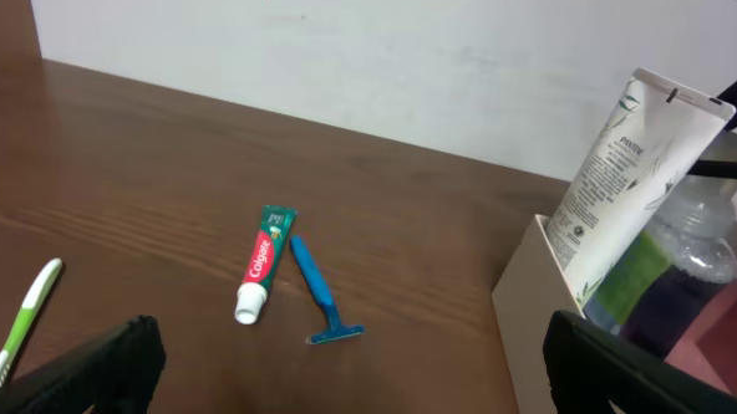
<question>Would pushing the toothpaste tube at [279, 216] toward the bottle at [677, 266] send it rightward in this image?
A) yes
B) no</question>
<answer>A) yes</answer>
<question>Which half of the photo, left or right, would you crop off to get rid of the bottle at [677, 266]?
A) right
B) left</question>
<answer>A) right</answer>
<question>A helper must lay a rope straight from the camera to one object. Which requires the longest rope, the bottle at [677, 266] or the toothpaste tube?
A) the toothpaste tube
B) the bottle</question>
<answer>A) the toothpaste tube</answer>
